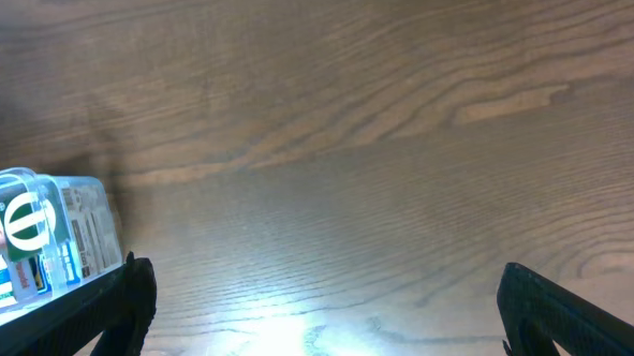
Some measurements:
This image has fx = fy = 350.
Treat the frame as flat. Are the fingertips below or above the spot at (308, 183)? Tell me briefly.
The fingertips appear below the spot at (308, 183) in the frame.
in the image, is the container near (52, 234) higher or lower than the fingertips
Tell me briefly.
The container near (52, 234) is higher in the image.
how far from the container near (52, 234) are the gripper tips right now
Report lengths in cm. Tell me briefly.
Approximately 31.9 centimetres.
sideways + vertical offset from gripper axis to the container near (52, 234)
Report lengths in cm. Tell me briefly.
Go 24.2 centimetres left and 11.3 centimetres down.
